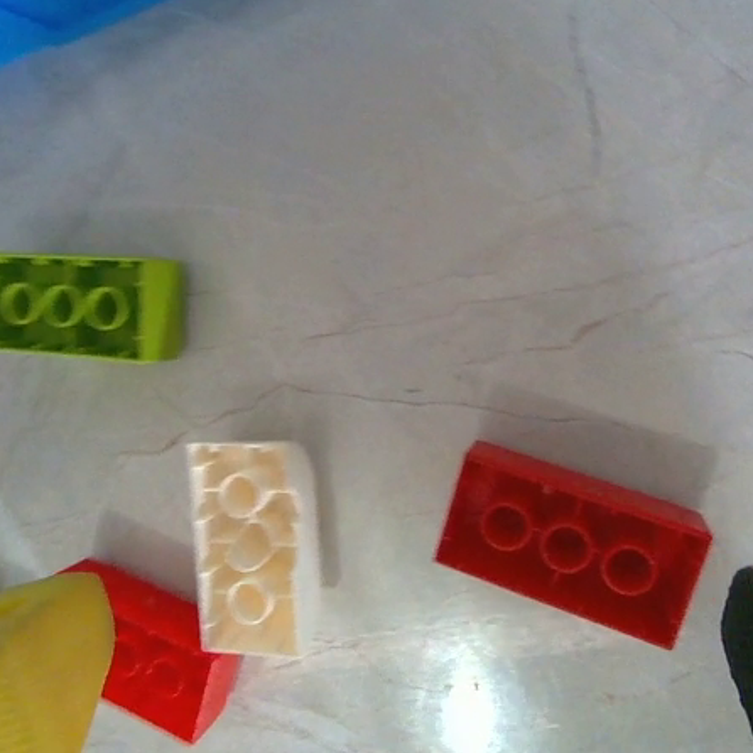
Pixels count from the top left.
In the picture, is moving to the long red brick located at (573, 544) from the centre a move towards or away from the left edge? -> away from
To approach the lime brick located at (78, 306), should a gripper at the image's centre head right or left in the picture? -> left
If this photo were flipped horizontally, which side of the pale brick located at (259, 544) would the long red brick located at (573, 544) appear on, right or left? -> left
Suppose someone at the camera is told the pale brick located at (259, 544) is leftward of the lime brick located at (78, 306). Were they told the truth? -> no
